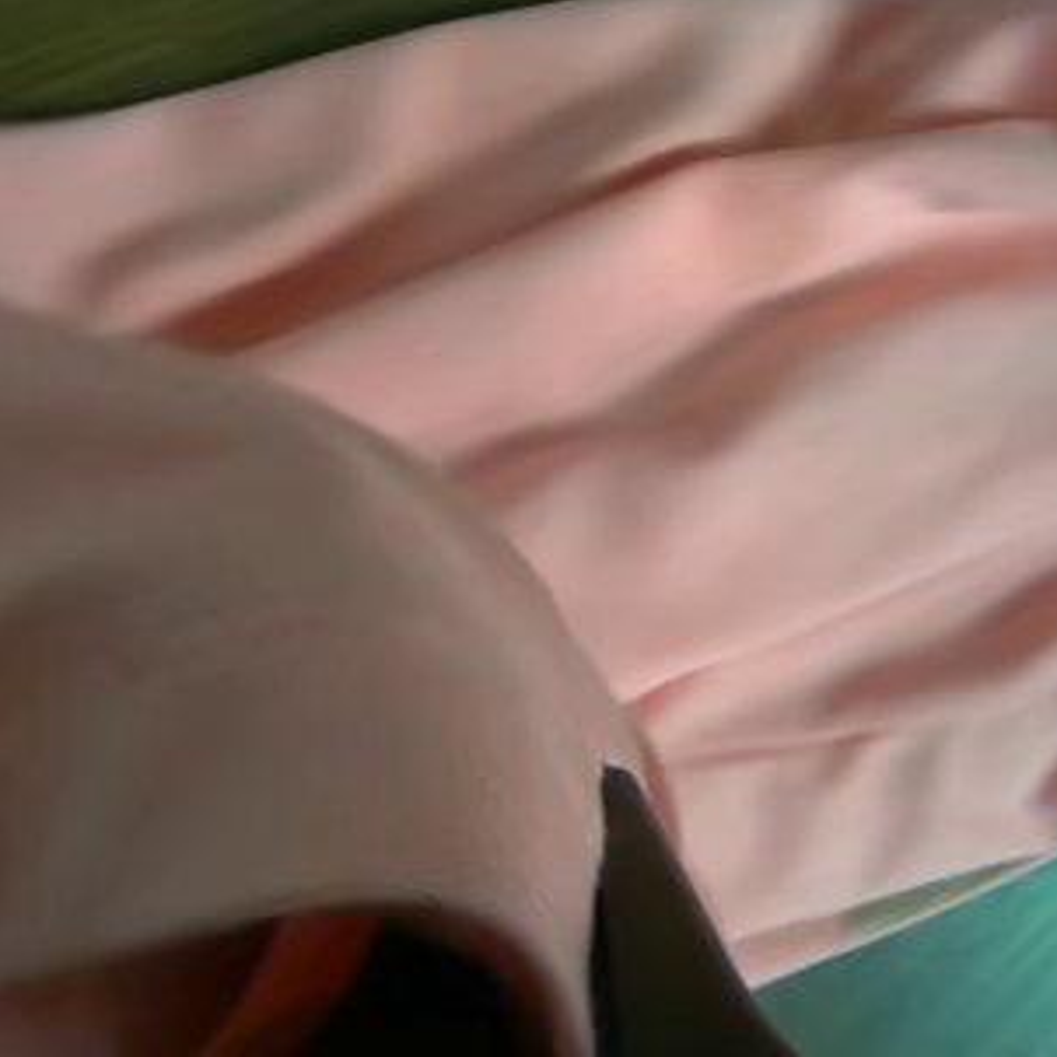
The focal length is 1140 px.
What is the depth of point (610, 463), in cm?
17.5
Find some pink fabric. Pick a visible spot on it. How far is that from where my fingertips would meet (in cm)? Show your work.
Where the fingertips would meet: at (546, 830), depth ≈ 9.5 cm
Pink fabric: at (1016, 344), depth ≈ 19.9 cm
Forward = object depth - fingertip depth = 19.9 - 9.5 = 10.4 cm
Right of the fingertips ≈ 8.2 cm
Down from the fingertips ≈ -4.8 cm
Distance = sqrt(forward^2 + right^2 + down^2) = sqrt(10.4^2 + 8.2^2 + (-4.8)^2) = 14.1 cm
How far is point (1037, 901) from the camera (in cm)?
25.3
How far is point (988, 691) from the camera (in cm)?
21.8
